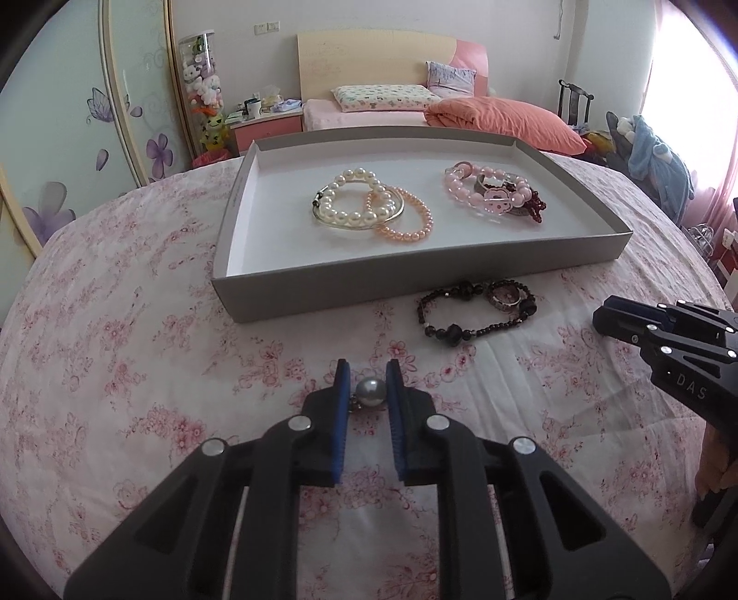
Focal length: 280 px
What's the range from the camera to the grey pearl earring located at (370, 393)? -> 12 cm
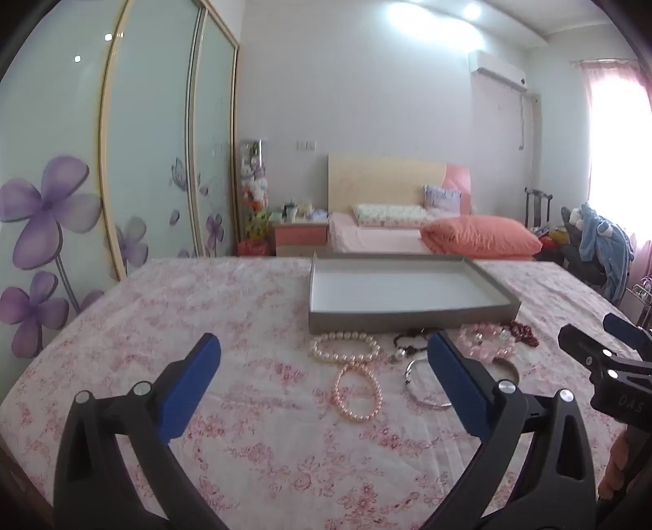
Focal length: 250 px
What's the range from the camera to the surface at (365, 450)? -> 16 cm
